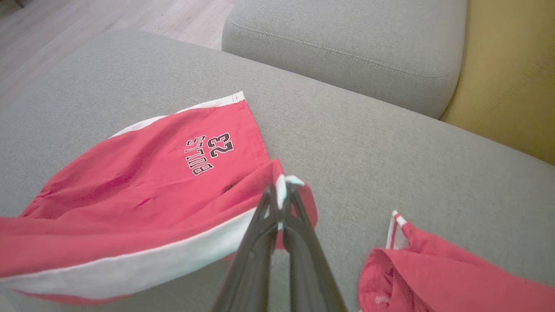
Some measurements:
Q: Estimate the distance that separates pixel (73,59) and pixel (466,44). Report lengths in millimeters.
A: Somewhere around 850 millimeters.
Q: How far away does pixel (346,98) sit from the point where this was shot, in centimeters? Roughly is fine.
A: Roughly 34 centimeters from the viewpoint.
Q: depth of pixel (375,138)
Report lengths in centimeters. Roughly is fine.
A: Estimated at 30 centimeters.
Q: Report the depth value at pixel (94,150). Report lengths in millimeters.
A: Maybe 266 millimeters.
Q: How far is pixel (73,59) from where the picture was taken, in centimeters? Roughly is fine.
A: It's roughly 42 centimeters from the lens.
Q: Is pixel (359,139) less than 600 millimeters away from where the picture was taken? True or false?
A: True.
